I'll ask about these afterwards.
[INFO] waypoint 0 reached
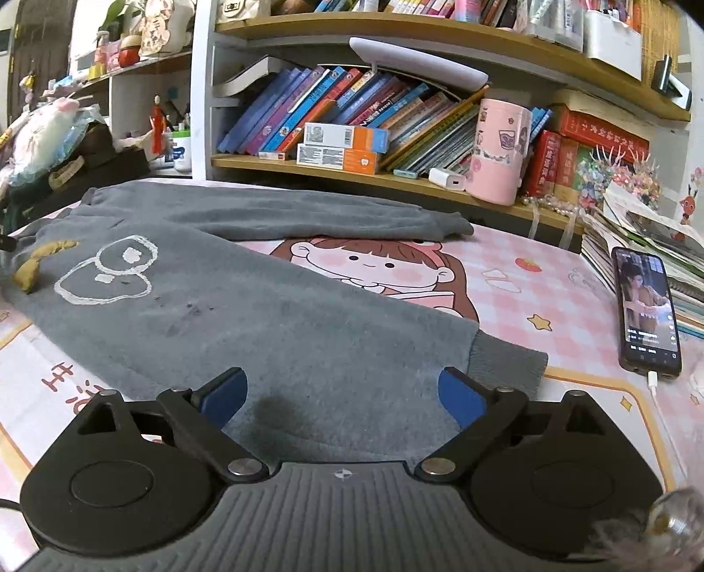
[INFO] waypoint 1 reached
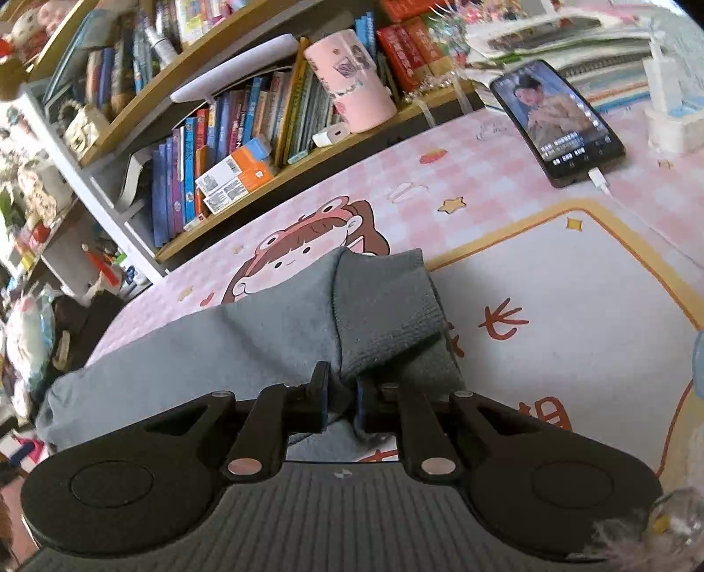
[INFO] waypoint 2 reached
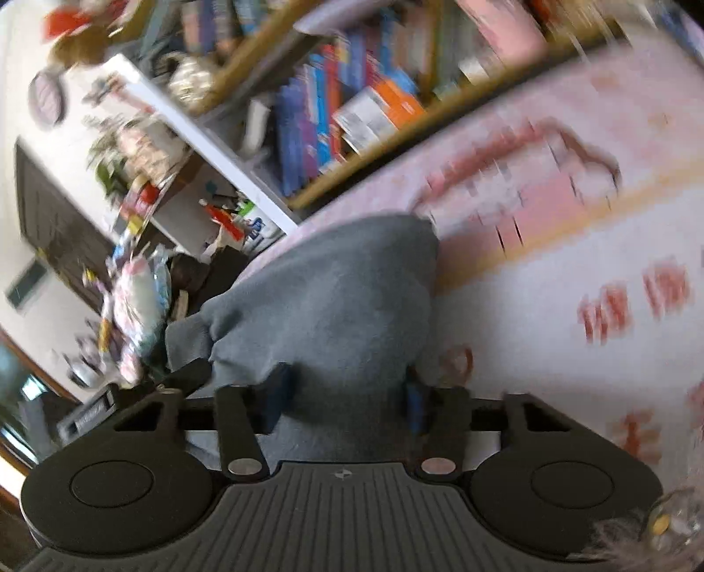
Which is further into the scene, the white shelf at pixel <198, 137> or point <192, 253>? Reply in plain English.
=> Point <192, 253> is further away.
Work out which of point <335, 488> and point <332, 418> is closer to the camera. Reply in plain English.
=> Going with point <335, 488>.
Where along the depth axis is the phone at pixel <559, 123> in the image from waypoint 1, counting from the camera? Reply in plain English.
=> It's about 20.0 cm away.
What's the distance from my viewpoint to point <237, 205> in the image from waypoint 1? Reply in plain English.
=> 56.1 cm from the camera.
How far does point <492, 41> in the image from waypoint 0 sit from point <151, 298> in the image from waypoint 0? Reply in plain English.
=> Around 57.7 cm, point to point.
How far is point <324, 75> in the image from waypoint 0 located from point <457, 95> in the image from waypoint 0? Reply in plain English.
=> I'd say 24.4 cm.
